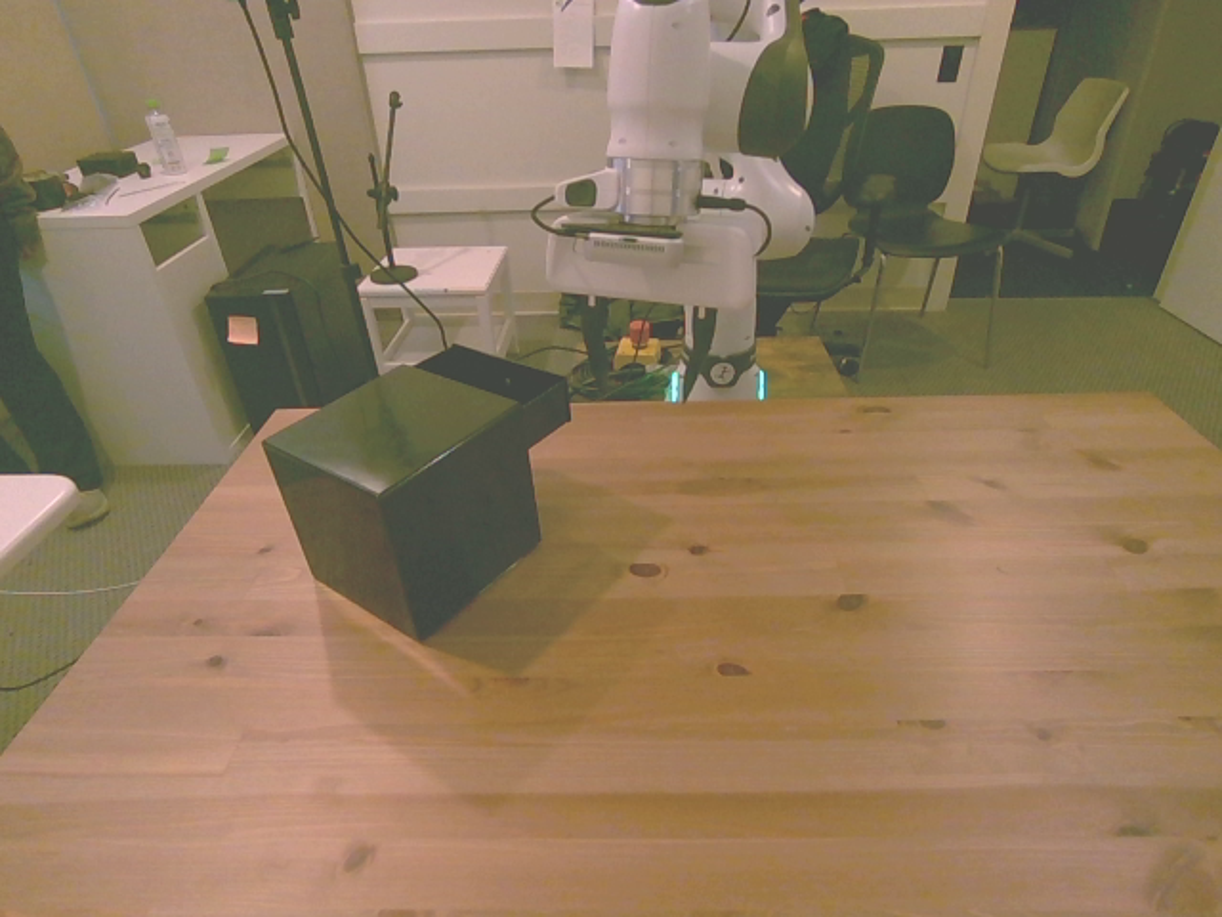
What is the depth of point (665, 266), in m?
0.67
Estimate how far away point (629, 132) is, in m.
0.62
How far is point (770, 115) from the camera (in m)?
0.66
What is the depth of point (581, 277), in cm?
70.5
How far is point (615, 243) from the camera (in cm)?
68.4
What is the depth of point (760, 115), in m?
0.66
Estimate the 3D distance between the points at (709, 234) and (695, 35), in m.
0.15
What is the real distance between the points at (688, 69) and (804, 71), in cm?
12.9
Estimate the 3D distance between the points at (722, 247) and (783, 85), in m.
0.15
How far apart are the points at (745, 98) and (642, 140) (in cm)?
11.5
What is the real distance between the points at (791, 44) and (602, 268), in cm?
25.5
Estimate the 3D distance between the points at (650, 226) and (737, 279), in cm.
9.0
